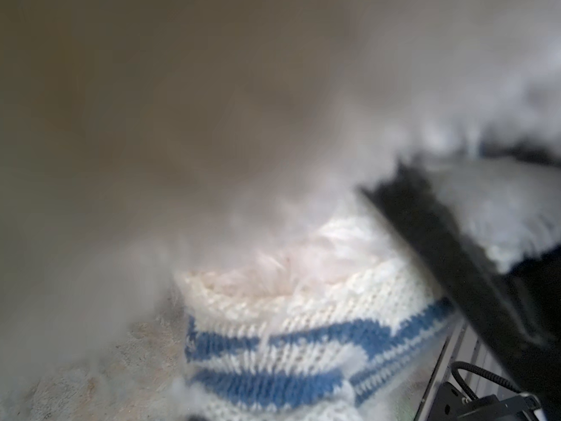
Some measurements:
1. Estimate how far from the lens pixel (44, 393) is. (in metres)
0.296 metres from the camera.
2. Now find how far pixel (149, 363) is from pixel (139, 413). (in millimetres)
roughly 53 millimetres
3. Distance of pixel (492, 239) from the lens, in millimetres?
About 63 millimetres.
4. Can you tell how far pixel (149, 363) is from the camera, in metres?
About 0.350 metres from the camera.
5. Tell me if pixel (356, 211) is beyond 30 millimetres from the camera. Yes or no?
Yes
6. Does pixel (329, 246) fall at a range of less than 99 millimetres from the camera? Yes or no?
Yes
